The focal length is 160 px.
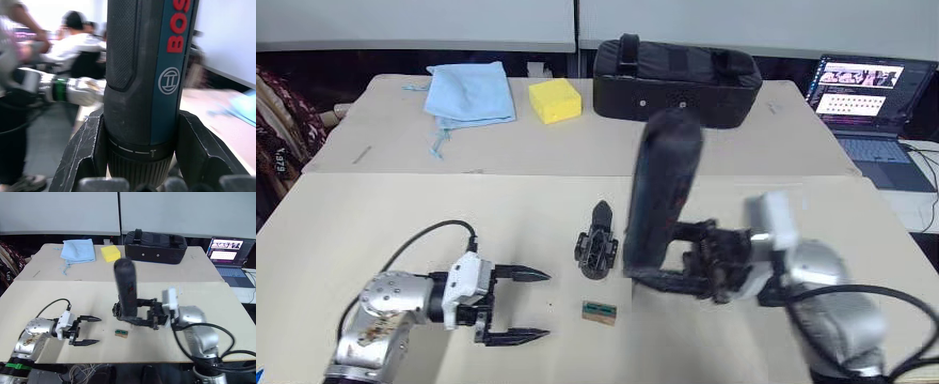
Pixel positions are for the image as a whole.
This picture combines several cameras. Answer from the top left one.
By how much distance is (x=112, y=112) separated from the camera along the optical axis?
0.07 m

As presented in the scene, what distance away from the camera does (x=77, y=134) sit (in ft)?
0.22

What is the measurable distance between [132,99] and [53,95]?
32.3 cm

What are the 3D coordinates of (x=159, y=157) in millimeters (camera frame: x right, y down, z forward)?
(14, 30, 75)

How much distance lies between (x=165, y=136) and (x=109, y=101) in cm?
3.0

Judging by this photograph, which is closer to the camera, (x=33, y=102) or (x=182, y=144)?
(x=182, y=144)

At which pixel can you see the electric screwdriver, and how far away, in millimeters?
(144, 80), 61 millimeters

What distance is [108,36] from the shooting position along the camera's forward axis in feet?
0.21

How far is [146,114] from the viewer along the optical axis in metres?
0.07

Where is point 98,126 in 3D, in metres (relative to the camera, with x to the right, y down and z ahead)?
(-0.014, 0.014, 0.070)

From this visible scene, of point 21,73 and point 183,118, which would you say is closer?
point 183,118

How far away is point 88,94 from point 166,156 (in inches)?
11.37

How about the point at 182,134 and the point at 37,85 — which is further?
the point at 37,85

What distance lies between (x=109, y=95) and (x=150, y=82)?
2.0 cm

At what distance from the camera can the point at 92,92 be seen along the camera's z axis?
0.35m

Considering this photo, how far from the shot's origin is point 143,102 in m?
0.06

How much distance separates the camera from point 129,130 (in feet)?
0.23

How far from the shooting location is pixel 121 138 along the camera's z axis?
0.07 meters
